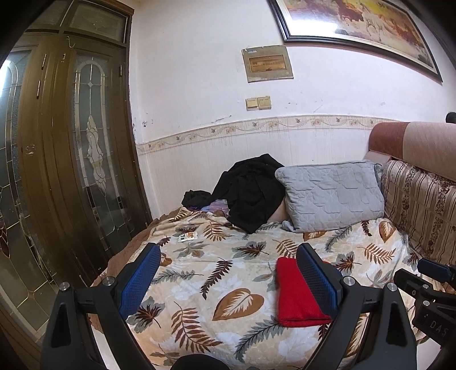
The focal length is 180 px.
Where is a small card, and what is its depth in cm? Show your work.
Location: (190, 235)
Opposite edges: (177, 238), (197, 234)
Size in pixels = sqrt((197 - 177)^2 + (238 - 234)^2) = 20 px
Actual size ≈ 10.4 cm
Depth = focal length * actual size / size in pixels = 180 * 10.4 / 20 = 93.6 cm
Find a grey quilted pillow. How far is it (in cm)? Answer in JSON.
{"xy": [327, 197], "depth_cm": 75.3}
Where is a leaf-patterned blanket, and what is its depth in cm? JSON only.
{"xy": [211, 297], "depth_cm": 48.4}
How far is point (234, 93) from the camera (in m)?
1.08
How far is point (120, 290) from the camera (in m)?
0.06
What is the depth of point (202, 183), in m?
1.35
